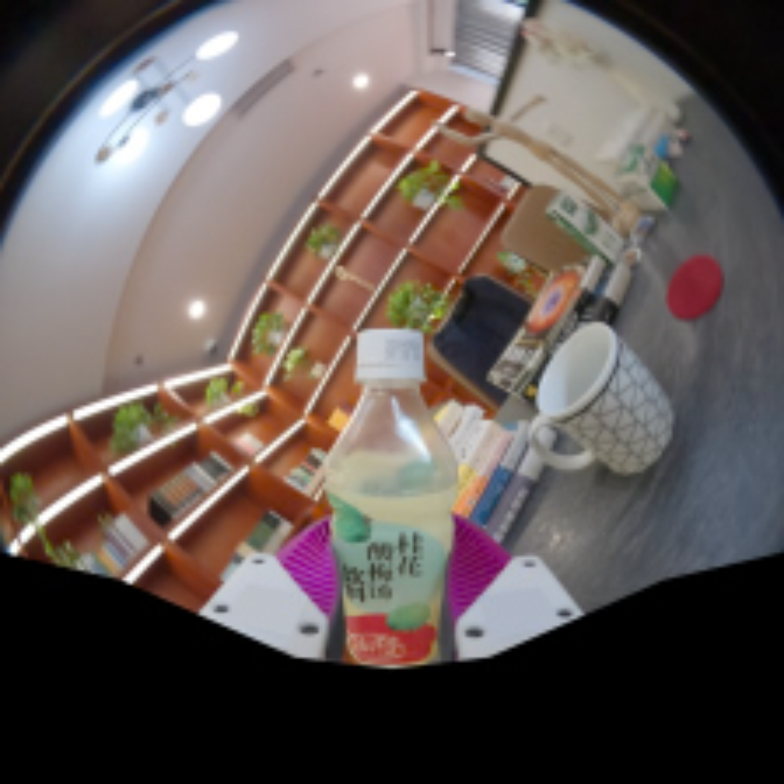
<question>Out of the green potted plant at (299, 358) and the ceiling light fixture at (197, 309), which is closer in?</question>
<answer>The ceiling light fixture is closer to the camera.</answer>
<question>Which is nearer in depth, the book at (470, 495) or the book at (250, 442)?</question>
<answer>The nearer one is the book at (470, 495).</answer>
